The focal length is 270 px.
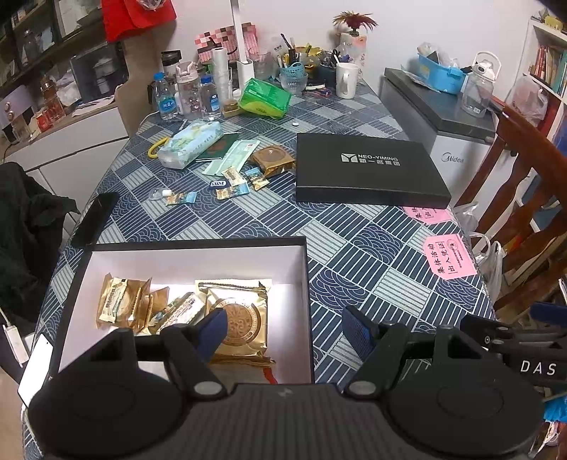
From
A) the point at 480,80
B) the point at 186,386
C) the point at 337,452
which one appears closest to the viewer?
the point at 337,452

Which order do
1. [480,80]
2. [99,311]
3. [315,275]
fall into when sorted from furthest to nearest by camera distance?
[480,80] > [315,275] > [99,311]

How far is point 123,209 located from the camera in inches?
20.23

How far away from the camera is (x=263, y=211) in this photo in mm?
490

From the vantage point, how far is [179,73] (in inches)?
23.68

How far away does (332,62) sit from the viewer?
2.529 feet

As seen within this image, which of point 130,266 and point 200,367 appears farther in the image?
point 130,266

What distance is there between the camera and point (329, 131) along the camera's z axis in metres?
0.660

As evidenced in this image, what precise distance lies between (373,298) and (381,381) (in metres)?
0.337

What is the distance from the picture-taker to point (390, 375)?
0.064 meters

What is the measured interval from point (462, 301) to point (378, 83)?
3.607 ft

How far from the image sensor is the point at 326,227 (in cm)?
46.2

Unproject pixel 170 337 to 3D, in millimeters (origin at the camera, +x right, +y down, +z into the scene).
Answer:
(-41, 32, 86)

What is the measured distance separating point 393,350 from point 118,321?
34.0cm

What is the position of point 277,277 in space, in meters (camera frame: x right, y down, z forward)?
(-0.010, 0.042, 0.372)

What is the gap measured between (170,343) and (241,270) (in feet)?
0.891

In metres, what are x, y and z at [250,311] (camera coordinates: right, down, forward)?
(-0.038, 0.071, 0.289)

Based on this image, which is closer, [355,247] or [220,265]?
[220,265]

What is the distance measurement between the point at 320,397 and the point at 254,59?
1.079 m

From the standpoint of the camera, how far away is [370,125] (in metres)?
0.688

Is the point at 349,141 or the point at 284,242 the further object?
the point at 349,141

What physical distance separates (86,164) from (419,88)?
1413 mm

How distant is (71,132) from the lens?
74.5 centimetres
